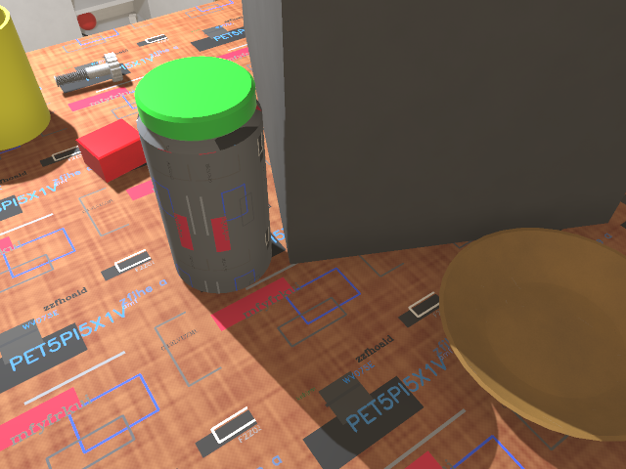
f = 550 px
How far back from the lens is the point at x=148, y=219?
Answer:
The point at x=148, y=219 sits about 43.9 cm away.
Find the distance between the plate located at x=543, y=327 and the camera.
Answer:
The plate located at x=543, y=327 sits about 36.7 cm away.
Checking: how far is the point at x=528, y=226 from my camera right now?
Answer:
About 42.6 cm.
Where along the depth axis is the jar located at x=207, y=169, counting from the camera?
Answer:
Estimated at 30.0 cm.
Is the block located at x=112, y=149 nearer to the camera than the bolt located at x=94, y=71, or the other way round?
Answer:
The block is nearer.
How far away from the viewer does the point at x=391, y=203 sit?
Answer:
38.0 cm from the camera.
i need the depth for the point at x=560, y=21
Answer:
29.8 cm or so.
